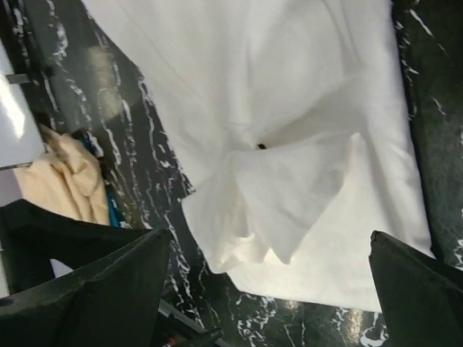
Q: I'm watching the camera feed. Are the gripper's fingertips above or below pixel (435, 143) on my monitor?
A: In the image, the gripper's fingertips are below pixel (435, 143).
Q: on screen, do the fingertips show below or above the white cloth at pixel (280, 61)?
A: The fingertips appear below the white cloth at pixel (280, 61) in the picture.
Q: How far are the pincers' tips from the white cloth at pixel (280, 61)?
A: That's about 0.139 m.
